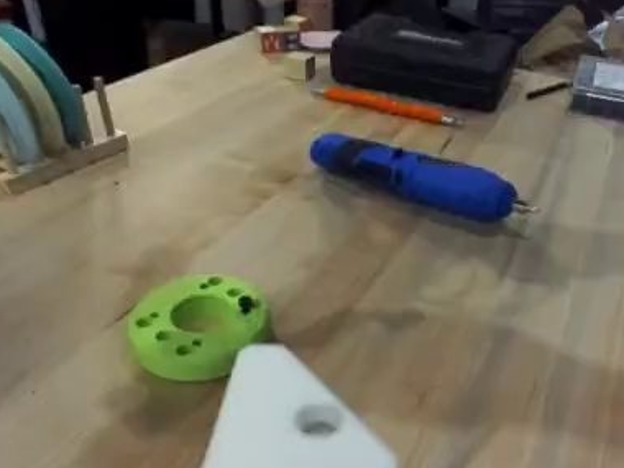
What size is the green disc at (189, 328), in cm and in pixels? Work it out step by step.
True span ≈ 8.6 cm
Edge pixels: (128, 328), (270, 328)
Span in the image = 270 - 128 = 142 px
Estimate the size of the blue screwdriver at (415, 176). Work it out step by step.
True span ≈ 22.5 cm
Edge pixels: (313, 147), (535, 210)
Span in the image = √((535 - 313)² + (210 - 147)²) = 231 px
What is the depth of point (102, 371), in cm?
36.7
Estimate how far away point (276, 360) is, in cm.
15.0
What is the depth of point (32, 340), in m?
0.382
